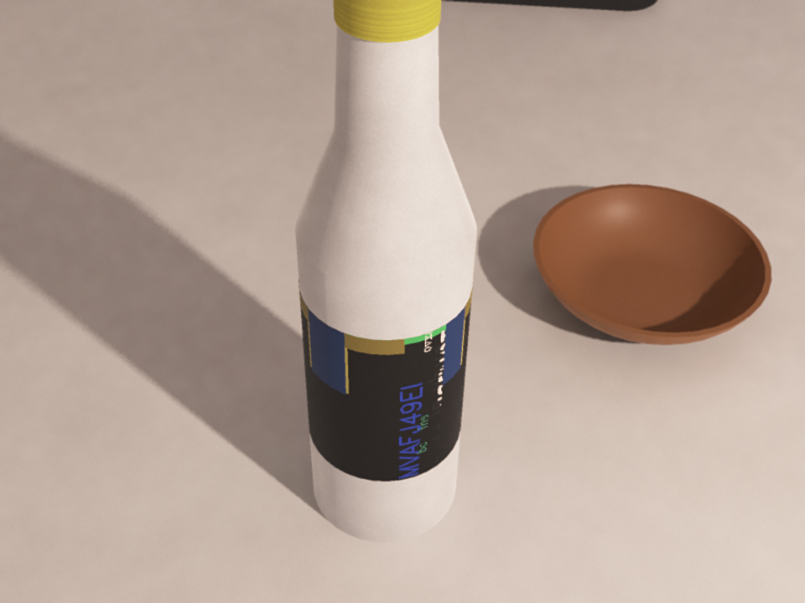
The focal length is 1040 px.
Estimate the distance that separates the bottle at x=386, y=281 and pixel x=468, y=454. Answer in inches.
5.9 inches

Please tell me whether the bowl at x=651, y=263 or the bottle at x=386, y=281 is farther from the camera.
the bowl

Find the distance between pixel x=257, y=490 and the camera. Answer in inches.
17.1 inches

Relative to pixel x=319, y=322, how far back does pixel x=134, y=112 sit in inches?
11.6 inches

